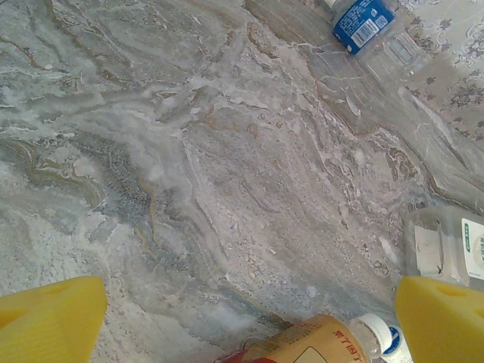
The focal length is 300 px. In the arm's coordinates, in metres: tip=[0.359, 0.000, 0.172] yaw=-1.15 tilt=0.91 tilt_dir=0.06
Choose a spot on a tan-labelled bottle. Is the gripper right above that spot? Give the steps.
Tan-labelled bottle: pixel (302, 344)
Where the gripper would land: (166, 297)
Gap right in the picture ≈ 0.089 m
Gap up in the picture ≈ -0.030 m
Picture right, in the arm's axes = (cos(yaw), sin(yaw)) = (cos(-1.15), sin(-1.15)) = (0.408, -0.913)
Picture up, in the arm's axes = (-sin(yaw), cos(yaw)) = (0.913, 0.408)
Move = gap right · picture right + gap up · picture up = 0.089 · (0.408, -0.913) + (-0.030) · (0.913, 0.408) = (0.009, -0.093) m
Goal = tip + move = (0.359, 0.000) + (0.009, -0.093) = (0.368, -0.093) m
Length of the move = √(0.009² + (-0.093)²) = 0.093 m
Lined up (within 0.02 m)? 0.093 ≥ 0.02, so no
